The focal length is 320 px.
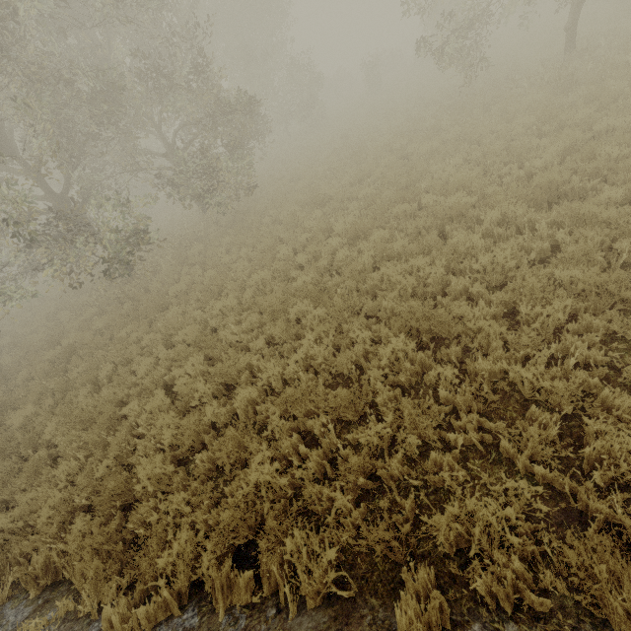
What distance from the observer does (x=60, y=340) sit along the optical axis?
38.3ft

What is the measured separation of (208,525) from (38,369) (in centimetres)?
992

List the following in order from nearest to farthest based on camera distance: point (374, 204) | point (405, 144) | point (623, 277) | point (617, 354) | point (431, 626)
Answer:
point (431, 626), point (617, 354), point (623, 277), point (374, 204), point (405, 144)

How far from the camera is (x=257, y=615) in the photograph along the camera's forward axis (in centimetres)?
332

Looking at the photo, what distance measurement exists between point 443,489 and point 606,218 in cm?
540

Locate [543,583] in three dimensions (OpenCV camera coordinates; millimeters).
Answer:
(2005, 2351, 2771)

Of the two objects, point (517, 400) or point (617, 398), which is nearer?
point (617, 398)

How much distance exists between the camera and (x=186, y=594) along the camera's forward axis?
3715 mm

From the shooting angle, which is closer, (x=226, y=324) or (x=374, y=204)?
(x=226, y=324)

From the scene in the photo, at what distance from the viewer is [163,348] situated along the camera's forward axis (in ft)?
28.1

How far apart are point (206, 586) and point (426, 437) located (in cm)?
316

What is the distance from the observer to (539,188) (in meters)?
6.45

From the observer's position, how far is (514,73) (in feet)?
48.0

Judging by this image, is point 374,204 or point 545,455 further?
point 374,204

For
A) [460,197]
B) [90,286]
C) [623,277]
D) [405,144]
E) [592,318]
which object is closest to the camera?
[592,318]

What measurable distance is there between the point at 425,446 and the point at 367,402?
1.12m

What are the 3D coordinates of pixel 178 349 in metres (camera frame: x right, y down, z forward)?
(-3.30, 0.82, 7.63)

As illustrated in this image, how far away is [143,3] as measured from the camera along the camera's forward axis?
412 inches

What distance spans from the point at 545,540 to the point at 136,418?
6.91 m

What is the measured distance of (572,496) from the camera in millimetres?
3219

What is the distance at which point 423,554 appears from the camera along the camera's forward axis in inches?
132

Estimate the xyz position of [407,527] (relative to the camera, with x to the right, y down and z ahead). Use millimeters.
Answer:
(923, 2128, 3160)
